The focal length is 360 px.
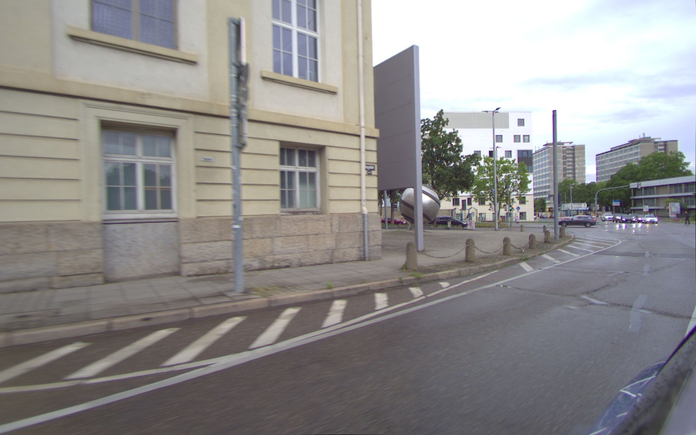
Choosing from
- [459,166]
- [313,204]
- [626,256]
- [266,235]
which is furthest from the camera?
[459,166]

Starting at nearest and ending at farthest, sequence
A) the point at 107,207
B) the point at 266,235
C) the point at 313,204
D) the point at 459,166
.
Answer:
1. the point at 107,207
2. the point at 266,235
3. the point at 313,204
4. the point at 459,166

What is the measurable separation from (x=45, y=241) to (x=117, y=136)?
2521mm

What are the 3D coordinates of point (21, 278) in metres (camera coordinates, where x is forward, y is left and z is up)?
(6.59, 5.90, -1.15)

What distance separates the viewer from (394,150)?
608 inches

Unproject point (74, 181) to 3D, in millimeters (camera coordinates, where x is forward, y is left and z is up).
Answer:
(7137, 5339, 614)

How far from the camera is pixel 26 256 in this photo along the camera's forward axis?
21.7 ft

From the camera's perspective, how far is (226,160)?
8.89 m

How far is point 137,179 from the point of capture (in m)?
8.13

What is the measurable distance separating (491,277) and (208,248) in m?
7.02

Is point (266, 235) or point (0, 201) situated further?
point (266, 235)

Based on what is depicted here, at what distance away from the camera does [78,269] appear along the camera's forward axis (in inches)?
279

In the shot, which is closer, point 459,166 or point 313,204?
point 313,204

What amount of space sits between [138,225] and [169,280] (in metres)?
1.36

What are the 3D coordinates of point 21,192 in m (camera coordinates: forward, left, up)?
(6.68, 5.98, 0.37)

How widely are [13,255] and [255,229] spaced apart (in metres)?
4.62

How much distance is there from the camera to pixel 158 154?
836 centimetres

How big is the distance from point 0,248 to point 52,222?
849mm

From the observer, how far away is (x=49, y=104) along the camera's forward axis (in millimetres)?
6919

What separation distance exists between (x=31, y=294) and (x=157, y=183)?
3.09 metres

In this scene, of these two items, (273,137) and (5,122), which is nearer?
(5,122)

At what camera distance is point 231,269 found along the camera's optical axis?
8.82m

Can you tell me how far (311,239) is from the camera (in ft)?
33.4
